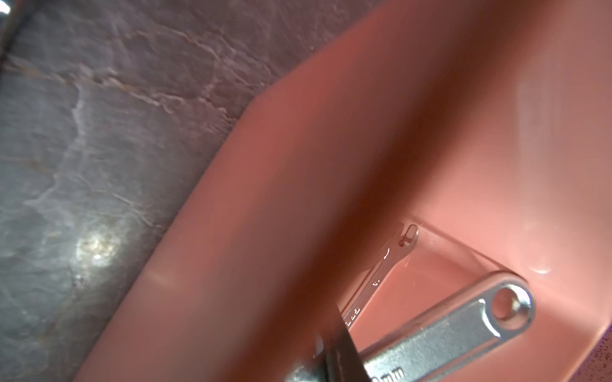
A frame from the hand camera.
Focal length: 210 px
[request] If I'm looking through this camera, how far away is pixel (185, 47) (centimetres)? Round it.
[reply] 7
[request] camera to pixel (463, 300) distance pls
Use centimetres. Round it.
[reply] 10
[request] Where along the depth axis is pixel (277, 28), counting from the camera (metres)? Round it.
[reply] 0.08
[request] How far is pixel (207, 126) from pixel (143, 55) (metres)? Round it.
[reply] 0.03
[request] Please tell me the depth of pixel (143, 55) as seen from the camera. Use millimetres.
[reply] 67
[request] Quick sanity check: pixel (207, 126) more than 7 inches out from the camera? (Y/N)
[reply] N
